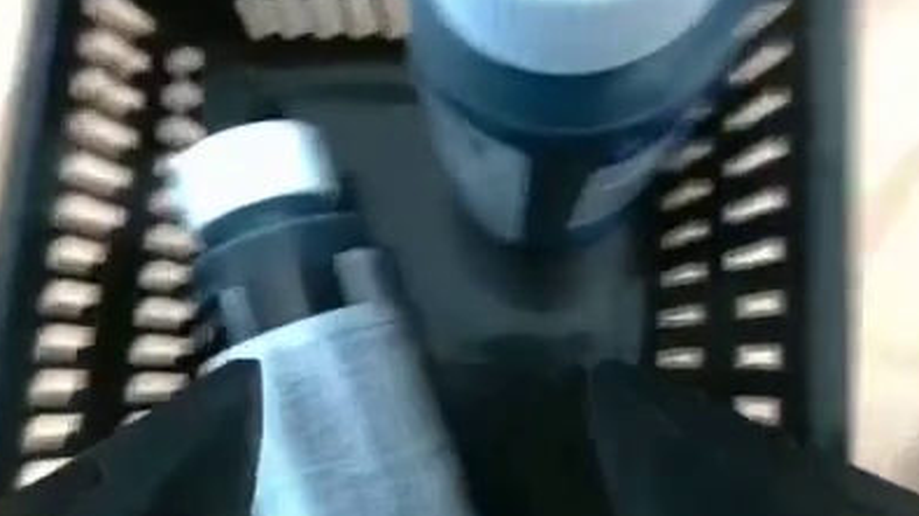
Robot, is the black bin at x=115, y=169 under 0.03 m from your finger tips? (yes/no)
No

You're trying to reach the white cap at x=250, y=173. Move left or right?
Left

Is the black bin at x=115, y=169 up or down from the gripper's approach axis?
Up

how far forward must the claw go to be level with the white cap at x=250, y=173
0.023 m

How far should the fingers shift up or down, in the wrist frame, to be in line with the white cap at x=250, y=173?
0.028 m up

